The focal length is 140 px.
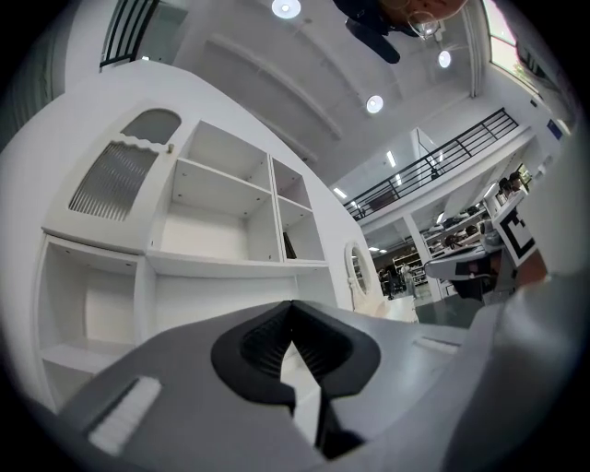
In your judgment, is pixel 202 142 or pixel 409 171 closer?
pixel 202 142

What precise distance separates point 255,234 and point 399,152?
6167mm

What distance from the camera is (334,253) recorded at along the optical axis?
1265mm

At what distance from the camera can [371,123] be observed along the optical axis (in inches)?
144.87

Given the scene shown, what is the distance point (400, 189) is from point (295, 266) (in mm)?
4688

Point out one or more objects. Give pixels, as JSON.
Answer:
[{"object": "arched louvred panel", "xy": [115, 180]}]

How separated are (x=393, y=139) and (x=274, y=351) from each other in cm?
622.4

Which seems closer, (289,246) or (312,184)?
(289,246)

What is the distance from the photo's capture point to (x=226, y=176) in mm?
463

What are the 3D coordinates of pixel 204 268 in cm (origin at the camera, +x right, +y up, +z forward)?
(-24.8, -10.5, 35.9)

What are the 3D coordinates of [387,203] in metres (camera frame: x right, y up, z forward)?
(2.946, 0.885, 3.659)

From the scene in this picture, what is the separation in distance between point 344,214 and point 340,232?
54.4cm

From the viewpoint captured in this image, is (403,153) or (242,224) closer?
(242,224)

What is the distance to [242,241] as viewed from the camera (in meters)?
0.674

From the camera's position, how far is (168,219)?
1.511ft

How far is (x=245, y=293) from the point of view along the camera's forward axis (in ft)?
1.902

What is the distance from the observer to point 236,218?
0.698 meters

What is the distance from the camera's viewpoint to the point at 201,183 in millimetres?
460
